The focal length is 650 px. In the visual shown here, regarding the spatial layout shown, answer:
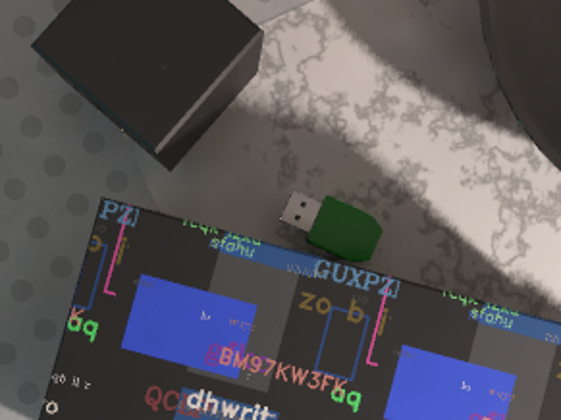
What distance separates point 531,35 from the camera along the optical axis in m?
0.247

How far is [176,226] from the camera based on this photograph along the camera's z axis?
0.550ft

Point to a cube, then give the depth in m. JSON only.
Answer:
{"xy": [153, 47], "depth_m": 0.193}

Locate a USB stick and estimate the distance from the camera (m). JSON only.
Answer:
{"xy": [334, 226], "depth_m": 0.236}

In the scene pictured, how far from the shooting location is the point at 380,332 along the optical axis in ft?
0.559

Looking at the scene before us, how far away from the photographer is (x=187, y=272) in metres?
0.167

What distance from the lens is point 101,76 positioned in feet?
0.629
